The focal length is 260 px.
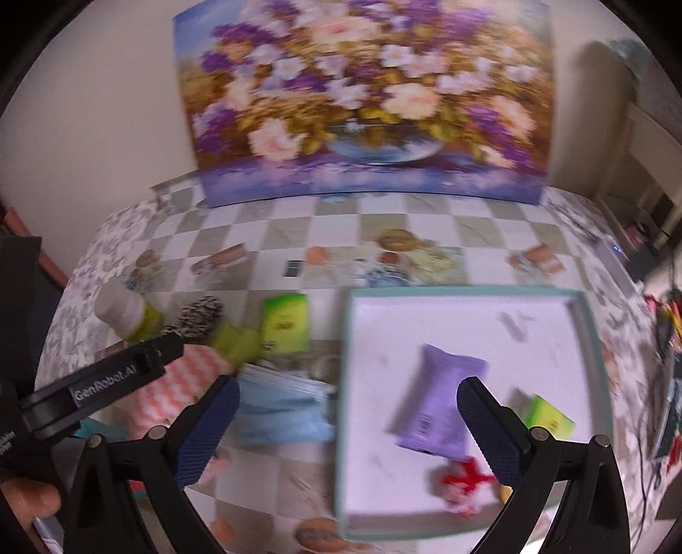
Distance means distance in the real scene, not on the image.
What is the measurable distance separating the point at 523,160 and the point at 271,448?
0.517 m

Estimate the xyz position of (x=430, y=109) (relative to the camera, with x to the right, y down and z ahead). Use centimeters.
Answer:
(11.9, -26.7, 28.2)

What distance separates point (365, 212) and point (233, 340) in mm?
245

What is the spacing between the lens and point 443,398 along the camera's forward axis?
0.207m

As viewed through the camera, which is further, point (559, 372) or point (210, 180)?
point (210, 180)

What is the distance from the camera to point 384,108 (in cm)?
29.1

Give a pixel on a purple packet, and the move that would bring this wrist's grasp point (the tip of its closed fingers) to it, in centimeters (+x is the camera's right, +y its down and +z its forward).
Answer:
(439,401), offset (8.0, 5.2, 7.7)

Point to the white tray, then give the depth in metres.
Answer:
(349, 367), 0.228 metres

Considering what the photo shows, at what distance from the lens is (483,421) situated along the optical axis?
77 mm

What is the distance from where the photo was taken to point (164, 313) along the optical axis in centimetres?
30.8

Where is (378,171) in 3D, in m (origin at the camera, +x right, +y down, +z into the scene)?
(0.050, -0.193, 0.358)

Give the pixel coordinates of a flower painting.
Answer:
(362, 101)

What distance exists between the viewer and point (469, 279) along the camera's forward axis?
287 millimetres

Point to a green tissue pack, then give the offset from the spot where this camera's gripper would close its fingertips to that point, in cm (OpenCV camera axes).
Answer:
(547,416), offset (18.9, 7.3, 4.3)

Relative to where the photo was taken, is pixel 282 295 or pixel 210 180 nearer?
pixel 282 295

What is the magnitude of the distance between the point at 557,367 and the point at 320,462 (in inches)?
10.72

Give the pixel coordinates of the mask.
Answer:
[281, 408]

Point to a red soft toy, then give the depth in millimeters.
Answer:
(465, 481), 166 millimeters

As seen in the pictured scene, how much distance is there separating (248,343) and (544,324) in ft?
1.118

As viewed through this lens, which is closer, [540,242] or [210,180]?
[540,242]

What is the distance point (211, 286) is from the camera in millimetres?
322

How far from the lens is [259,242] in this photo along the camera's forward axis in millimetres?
352

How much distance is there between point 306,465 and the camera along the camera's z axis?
8.08 inches
